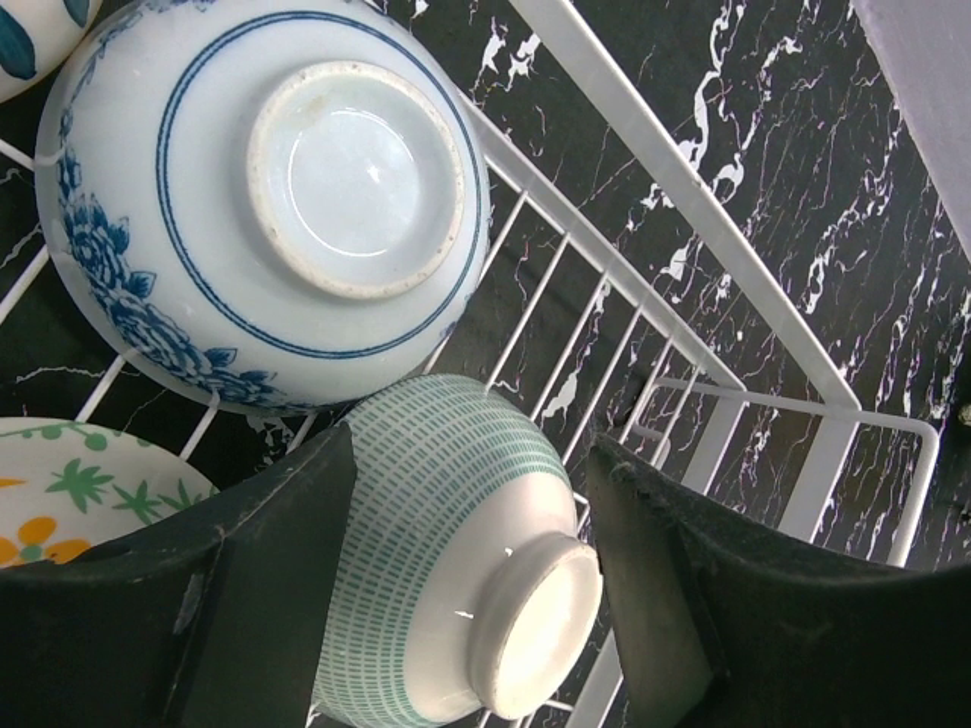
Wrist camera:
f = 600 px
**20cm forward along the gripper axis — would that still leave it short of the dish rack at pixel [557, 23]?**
No

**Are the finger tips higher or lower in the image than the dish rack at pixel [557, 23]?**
Lower

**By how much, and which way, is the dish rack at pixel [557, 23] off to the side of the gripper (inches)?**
Right by 0.8in

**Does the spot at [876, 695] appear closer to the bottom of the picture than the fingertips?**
Yes

